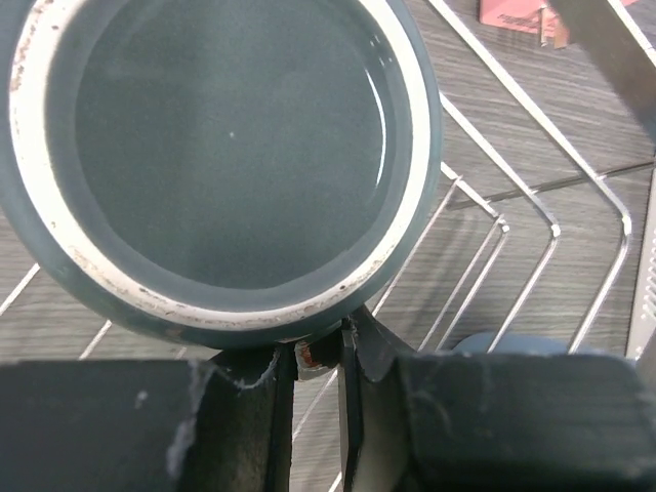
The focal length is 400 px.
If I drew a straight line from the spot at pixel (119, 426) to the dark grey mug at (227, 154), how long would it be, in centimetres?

Around 5.4 cm, point to point.

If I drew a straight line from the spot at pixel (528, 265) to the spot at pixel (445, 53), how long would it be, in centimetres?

Around 13.1 cm, point to point.

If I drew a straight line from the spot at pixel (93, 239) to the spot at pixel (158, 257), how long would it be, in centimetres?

Around 1.1 cm, point to point.

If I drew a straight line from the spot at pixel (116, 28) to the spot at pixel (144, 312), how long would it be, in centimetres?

Around 4.9 cm, point to point.

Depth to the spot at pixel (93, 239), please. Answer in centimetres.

It's about 6.9 cm away.

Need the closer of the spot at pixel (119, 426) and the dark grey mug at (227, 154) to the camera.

Should be the spot at pixel (119, 426).

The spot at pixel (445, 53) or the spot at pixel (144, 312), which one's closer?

Going with the spot at pixel (144, 312).

